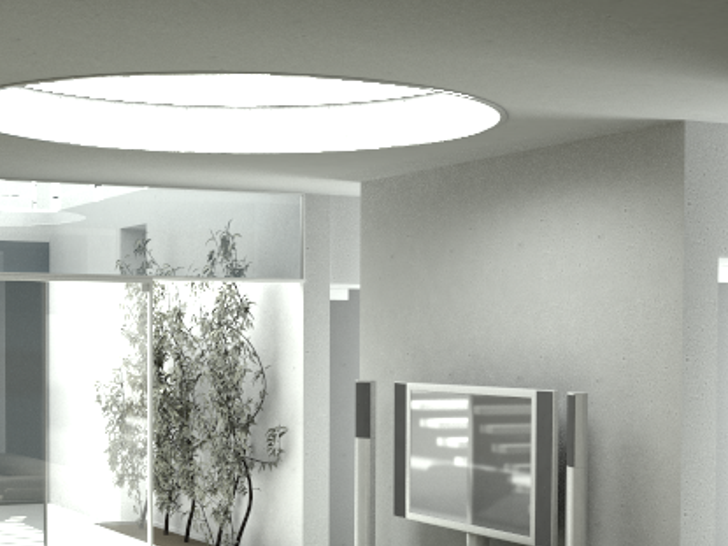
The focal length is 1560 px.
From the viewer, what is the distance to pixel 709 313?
280 inches

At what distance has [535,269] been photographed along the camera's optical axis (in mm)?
8099

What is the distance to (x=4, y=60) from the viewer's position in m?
5.59

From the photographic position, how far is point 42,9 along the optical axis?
15.5ft

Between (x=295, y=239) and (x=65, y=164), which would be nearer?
(x=65, y=164)

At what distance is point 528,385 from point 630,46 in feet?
10.2

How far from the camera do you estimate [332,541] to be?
1082 cm

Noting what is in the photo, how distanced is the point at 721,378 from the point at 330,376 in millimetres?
4005

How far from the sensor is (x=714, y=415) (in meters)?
7.11

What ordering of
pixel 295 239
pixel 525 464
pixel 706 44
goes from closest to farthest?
pixel 706 44 → pixel 525 464 → pixel 295 239

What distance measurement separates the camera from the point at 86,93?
26.0ft

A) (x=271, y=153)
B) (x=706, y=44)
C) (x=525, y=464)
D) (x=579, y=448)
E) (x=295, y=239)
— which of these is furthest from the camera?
(x=295, y=239)

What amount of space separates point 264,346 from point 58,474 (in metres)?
2.03

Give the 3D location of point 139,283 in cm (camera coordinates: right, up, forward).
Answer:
(-144, -7, 999)

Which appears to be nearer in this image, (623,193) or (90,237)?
(623,193)

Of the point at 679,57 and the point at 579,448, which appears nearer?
the point at 679,57

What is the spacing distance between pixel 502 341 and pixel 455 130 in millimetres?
1304

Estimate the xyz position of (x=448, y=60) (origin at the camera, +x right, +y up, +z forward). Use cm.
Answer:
(30, 75, 559)

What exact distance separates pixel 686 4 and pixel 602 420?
325 centimetres

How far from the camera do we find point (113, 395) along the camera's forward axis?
988 centimetres

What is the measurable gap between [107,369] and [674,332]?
13.6 ft

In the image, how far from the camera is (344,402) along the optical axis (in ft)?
35.8

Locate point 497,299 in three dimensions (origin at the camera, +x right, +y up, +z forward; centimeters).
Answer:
(72, -15, 842)
